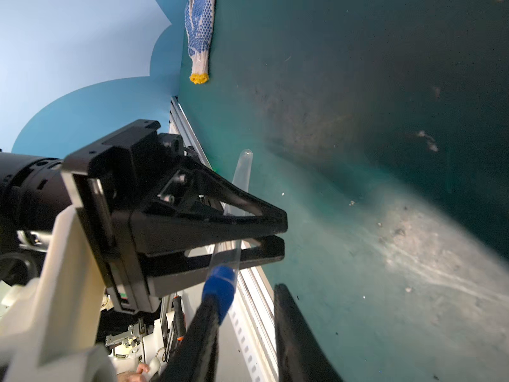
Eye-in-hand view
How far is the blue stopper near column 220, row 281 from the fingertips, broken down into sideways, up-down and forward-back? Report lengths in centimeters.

Left: 1.0 centimeters, up: 1.0 centimeters and forward: 0.1 centimeters

